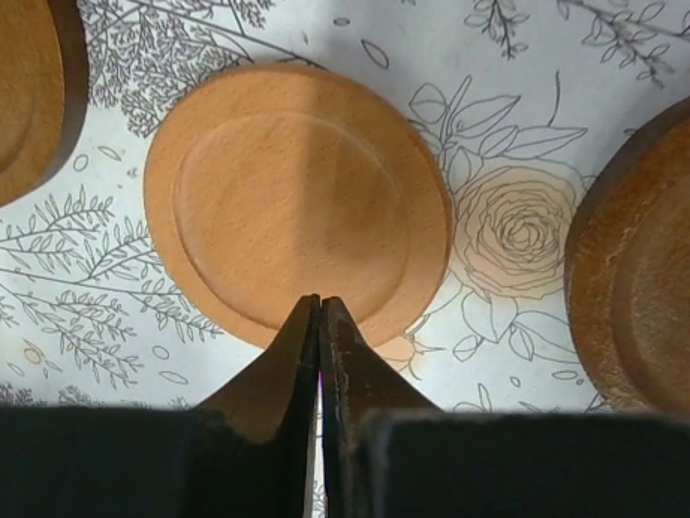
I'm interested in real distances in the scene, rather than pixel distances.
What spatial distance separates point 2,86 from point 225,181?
0.237 ft

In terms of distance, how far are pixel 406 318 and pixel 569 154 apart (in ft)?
0.200

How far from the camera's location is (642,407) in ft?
0.519

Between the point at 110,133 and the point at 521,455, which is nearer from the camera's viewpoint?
the point at 521,455

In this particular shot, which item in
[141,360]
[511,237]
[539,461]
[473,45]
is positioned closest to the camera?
[539,461]

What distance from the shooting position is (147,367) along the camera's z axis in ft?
0.708

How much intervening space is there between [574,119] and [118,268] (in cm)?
14.7

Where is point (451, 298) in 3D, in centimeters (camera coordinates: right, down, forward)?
(3.0, 1.1, 16.9)

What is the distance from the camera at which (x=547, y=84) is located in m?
0.135

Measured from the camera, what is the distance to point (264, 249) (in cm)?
16.8

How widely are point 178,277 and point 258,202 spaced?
41 millimetres

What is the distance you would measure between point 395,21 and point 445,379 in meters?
0.106

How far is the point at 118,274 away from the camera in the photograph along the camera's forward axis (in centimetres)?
19.8

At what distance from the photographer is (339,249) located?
16.1 cm

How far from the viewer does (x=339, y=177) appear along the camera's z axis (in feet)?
0.495

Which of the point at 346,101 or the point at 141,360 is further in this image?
the point at 141,360

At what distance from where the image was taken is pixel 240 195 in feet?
0.530

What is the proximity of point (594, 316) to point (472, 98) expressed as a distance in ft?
0.204

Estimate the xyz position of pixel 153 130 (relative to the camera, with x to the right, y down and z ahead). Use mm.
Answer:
(-56, -37, 167)

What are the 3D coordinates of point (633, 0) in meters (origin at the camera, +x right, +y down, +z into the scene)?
(0.061, -0.055, 0.123)

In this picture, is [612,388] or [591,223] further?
[612,388]

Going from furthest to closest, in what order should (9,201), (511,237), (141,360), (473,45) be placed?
(141,360) > (9,201) > (511,237) > (473,45)

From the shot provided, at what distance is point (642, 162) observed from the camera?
0.420ft
